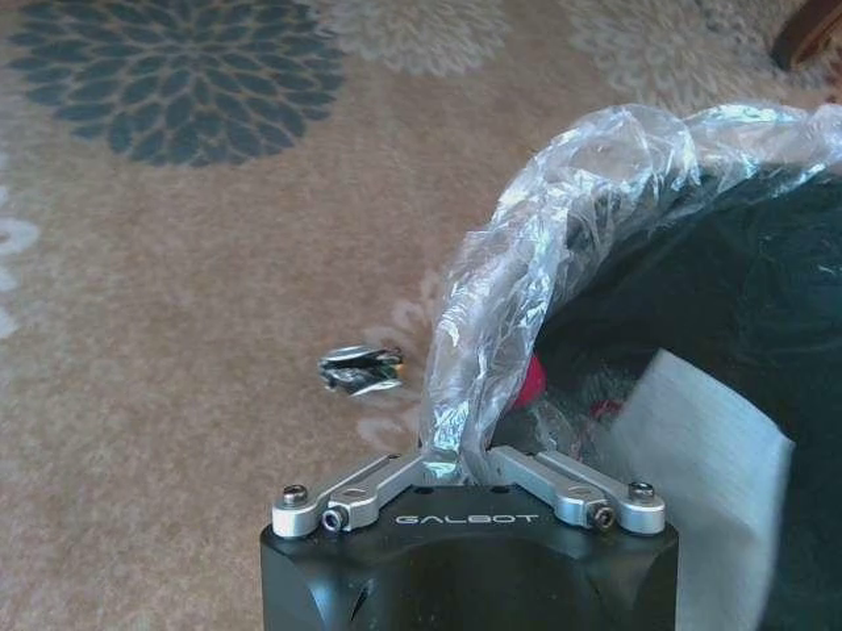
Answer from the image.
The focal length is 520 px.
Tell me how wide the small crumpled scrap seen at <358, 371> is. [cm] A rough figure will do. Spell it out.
Four centimetres

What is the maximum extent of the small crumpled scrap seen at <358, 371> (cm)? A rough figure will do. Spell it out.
Seven centimetres

